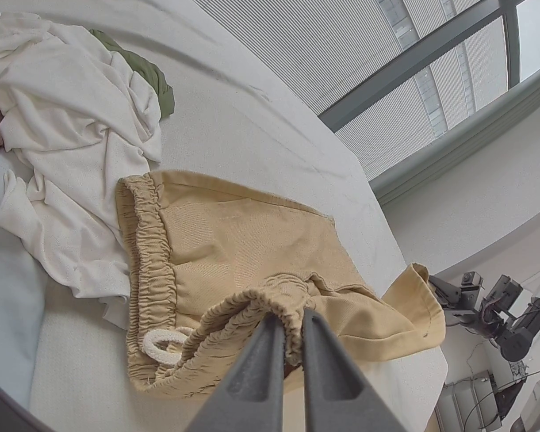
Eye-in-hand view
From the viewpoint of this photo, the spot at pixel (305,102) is 51.7 inches away.
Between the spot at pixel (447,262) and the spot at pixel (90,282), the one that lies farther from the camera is the spot at pixel (447,262).
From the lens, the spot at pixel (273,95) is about 28.8 inches away.
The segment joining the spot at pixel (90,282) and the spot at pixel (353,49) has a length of 58.3 inches.
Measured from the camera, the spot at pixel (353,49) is 41.3 inches away.
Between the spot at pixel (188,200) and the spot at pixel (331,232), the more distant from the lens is the spot at pixel (331,232).
